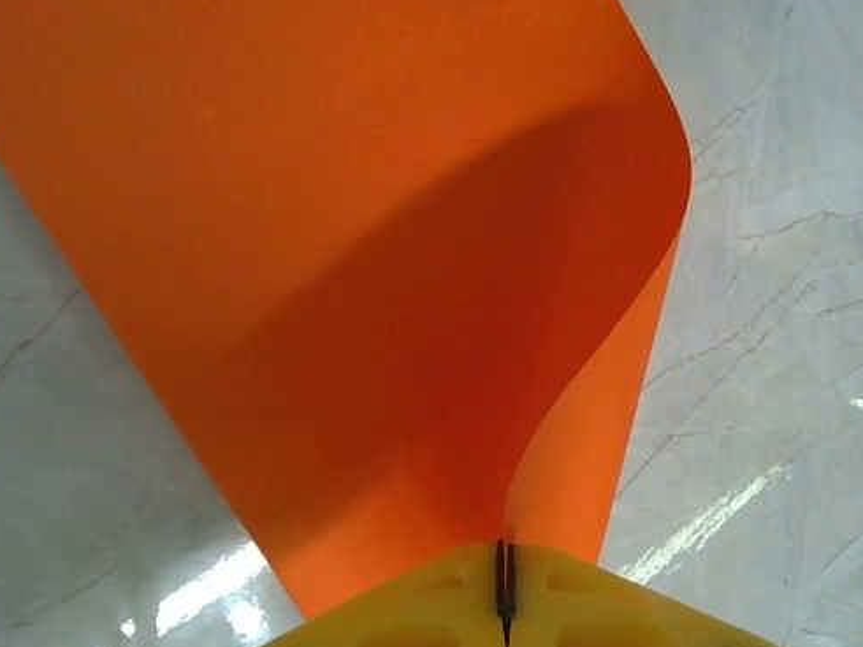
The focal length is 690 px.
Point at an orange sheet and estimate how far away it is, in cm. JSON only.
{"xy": [348, 153], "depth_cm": 10.8}
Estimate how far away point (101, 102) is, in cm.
9.1
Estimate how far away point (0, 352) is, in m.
0.091
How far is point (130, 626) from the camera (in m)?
0.105
